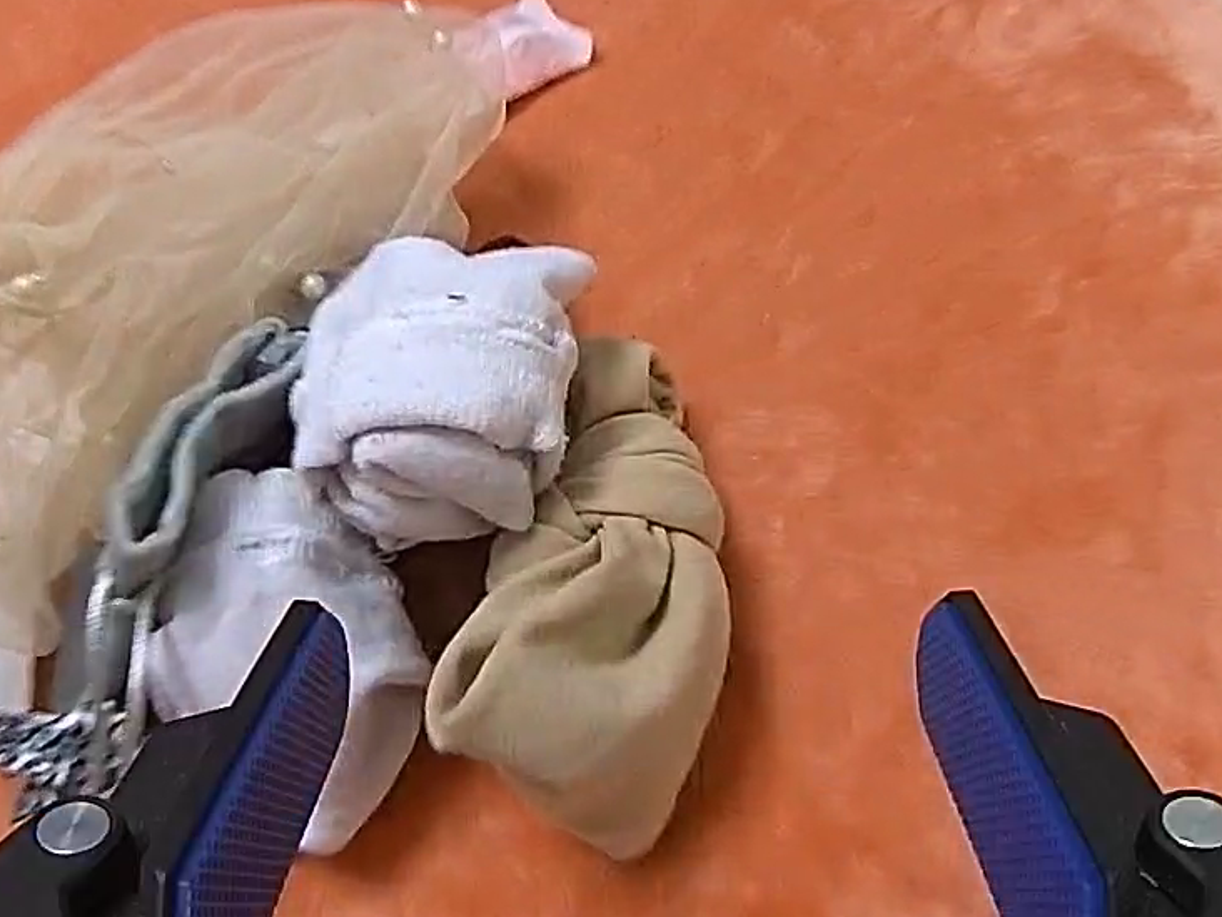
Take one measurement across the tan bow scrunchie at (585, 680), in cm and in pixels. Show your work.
Physical span ≈ 4.4 cm
Edge pixels: (495, 541), (728, 645)
Span in the image = √((728 − 495)² + (645 − 541)²) = 255 px
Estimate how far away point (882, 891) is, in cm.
17.0
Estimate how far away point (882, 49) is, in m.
0.293
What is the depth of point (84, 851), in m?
0.068
